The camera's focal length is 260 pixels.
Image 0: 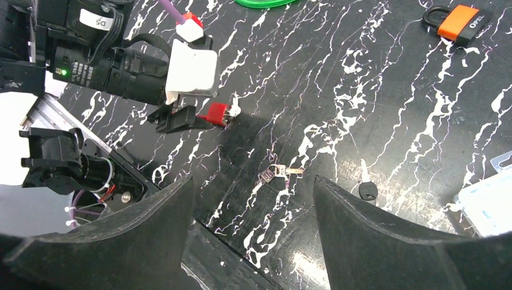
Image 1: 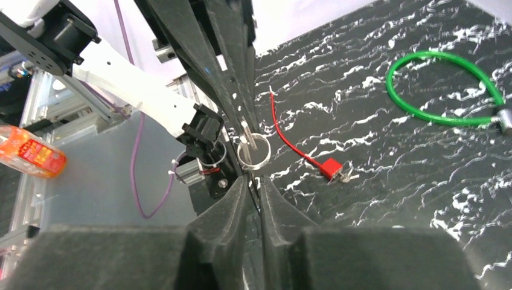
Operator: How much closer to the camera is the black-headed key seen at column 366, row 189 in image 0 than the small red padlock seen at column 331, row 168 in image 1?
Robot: 167 mm
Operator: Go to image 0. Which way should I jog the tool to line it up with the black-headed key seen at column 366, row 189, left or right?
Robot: Right
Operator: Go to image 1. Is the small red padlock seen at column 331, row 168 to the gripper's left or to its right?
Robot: Right
